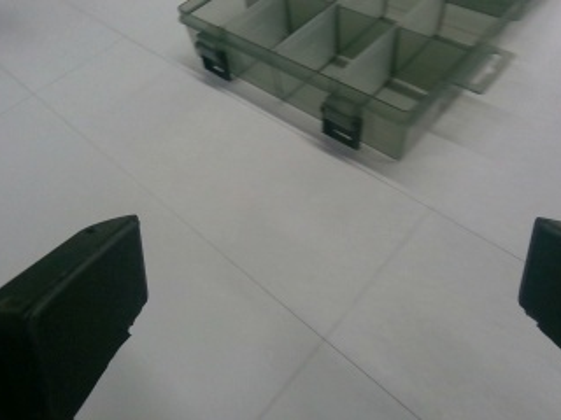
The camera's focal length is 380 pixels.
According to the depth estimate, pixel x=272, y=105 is 27.1 cm from the camera.
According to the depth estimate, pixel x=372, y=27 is 24.9 cm from the camera.
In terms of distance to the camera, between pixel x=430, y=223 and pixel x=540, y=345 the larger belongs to pixel x=430, y=223.
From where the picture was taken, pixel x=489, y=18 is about 25.9 cm away.
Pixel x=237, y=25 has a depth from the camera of 26.6 cm.
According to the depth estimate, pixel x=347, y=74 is 22.0 cm from the camera.
